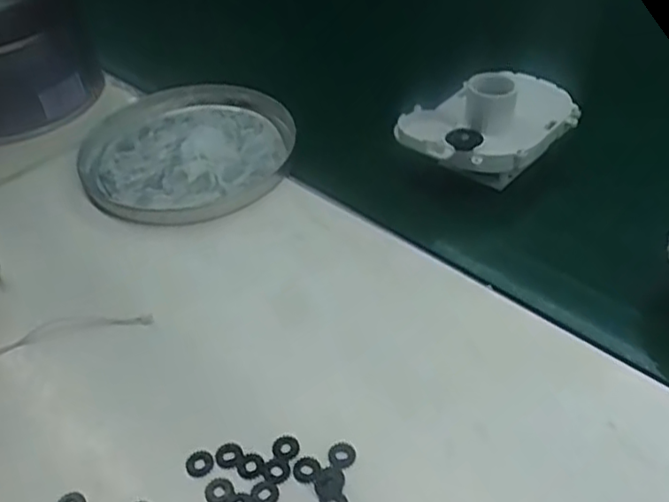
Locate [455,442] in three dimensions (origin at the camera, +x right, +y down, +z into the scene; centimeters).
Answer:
(4.7, 7.5, 26.2)

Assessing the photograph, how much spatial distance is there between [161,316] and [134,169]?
128 millimetres

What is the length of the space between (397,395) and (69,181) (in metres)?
0.235

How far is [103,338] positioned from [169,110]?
19.1 cm

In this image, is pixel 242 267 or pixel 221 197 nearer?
pixel 242 267

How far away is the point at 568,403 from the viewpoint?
10.64 inches

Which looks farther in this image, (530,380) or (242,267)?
(242,267)

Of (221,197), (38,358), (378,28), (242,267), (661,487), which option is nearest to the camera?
(661,487)

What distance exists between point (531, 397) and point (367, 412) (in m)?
0.067

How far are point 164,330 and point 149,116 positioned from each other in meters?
0.184

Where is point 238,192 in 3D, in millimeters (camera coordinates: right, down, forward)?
(-56, -34, 392)

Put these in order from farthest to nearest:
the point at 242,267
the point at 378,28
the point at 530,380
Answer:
the point at 378,28, the point at 242,267, the point at 530,380

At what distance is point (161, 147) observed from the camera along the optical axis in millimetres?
426

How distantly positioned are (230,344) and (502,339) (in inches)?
4.93

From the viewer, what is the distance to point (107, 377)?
302mm

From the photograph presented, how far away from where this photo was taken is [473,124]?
37.4cm

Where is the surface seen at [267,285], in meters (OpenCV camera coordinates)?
(-0.033, 0.017, 0.334)

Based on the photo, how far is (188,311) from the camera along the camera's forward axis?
13.01 inches

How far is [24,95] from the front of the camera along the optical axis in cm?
43.5

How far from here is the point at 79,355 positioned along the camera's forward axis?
308mm

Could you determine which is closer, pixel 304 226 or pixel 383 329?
pixel 383 329

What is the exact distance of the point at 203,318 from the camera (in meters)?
0.328

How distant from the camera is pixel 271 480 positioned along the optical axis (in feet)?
0.838
